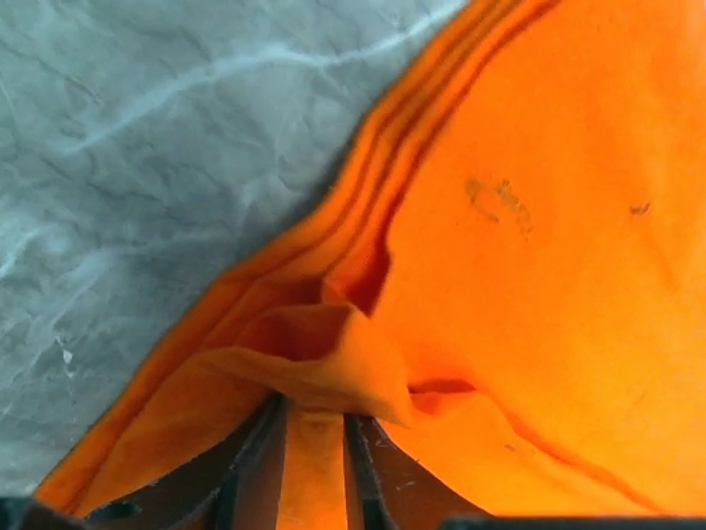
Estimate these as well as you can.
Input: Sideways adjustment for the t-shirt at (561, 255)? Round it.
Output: right: 3 in
